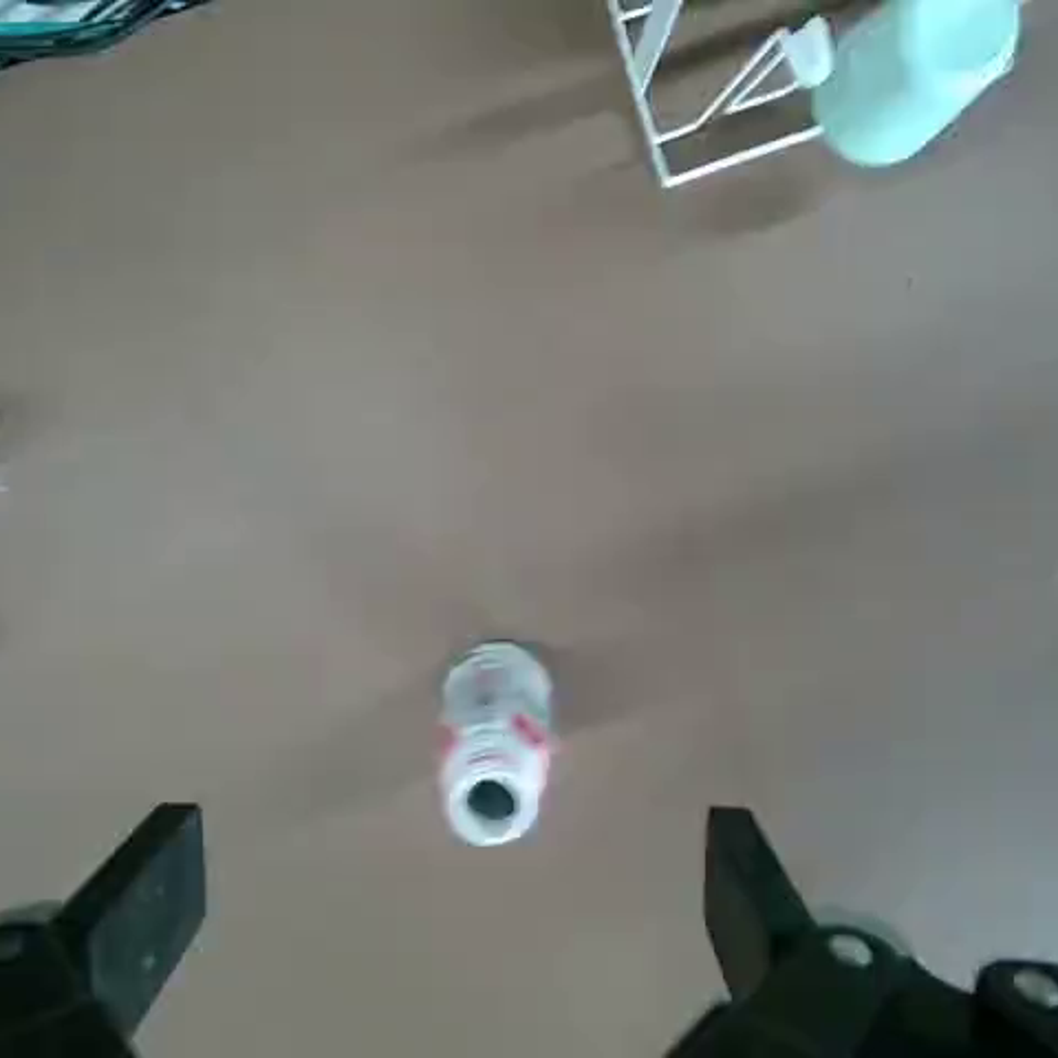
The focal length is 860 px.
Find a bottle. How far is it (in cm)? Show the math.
Pixel: (497, 743)
Edges: (446, 743), (552, 743)
Span in pixels = 552 − 446 = 106 px
Actual span ≈ 5.7 cm
Depth = focal length × actual span / span in pixels = 860 × 5.7 / 106 = 46.2 cm
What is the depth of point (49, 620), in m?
0.583
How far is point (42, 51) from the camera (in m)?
0.534
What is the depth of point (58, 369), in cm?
56.3
